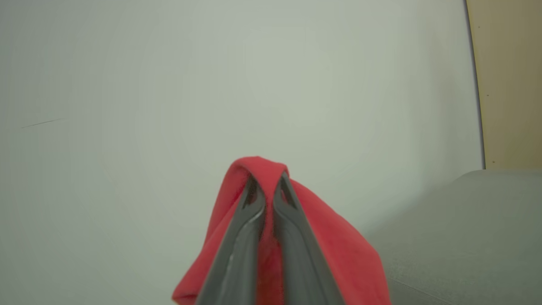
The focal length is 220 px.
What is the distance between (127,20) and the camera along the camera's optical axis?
461 mm

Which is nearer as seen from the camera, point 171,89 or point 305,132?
point 171,89

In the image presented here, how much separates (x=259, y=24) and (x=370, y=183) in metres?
0.711

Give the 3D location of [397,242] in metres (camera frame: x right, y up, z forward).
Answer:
(0.383, -0.273, 0.647)

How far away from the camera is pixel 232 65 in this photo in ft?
1.868

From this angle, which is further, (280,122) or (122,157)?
(280,122)

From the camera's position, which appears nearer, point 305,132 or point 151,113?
point 151,113

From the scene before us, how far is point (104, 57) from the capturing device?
0.445 meters

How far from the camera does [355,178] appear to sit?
0.863m

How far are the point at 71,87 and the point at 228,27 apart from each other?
0.369m

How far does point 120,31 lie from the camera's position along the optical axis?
455 mm

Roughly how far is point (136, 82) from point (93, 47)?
9.9 cm

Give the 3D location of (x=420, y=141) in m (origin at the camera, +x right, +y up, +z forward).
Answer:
(0.676, 0.049, 0.980)

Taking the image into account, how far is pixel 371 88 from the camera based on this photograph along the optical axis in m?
0.840

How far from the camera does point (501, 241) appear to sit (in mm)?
529

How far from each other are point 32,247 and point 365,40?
1.072 metres

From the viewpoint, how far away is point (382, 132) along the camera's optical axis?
0.913 meters
